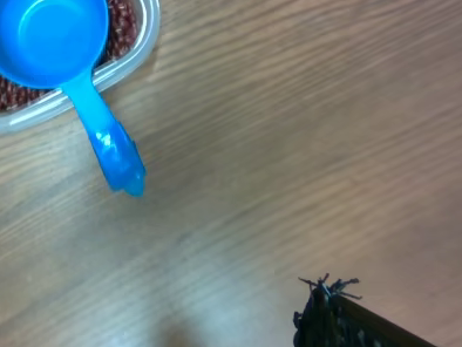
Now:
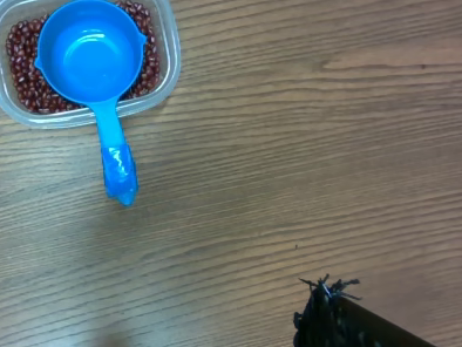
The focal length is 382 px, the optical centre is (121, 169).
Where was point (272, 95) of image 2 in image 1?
[284, 8]
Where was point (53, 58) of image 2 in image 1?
[3, 42]
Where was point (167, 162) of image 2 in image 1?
[176, 125]
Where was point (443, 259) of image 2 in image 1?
out of view
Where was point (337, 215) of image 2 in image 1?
[397, 132]
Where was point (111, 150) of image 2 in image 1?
[100, 136]
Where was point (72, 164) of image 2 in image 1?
[67, 158]
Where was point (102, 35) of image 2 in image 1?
out of view
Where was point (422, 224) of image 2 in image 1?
out of view
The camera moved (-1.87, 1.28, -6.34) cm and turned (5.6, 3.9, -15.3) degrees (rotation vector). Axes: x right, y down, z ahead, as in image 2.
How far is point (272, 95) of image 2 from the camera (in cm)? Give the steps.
In image 1: (284, 8)
Lens distortion: small
With the camera's turn undone = (284, 8) rotated by (-5.6, -3.9, 15.3) degrees = (280, 96)
Disparity in x = 280 − 272 = 8 px, too small to triangulate
Estimated depth ≈ 39.5 cm
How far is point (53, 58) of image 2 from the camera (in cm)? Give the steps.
In image 1: (3, 42)
Lens distortion: small
With the camera's turn undone = (3, 42) rotated by (-5.6, -3.9, 15.3) degrees = (11, 50)
Disparity in x = 11 − 53 = -42 px
Pixels from centre = 11 − 121 = -110 px
Depth = (focal length × move right − pixels from centre × move ahead) / disparity = (382 × (-1.87) − (-110) × (-6.34)) / (-42) = (-714.34 − 697.4) / (-42) = -1411.74 / (-42) = 33.6 cm
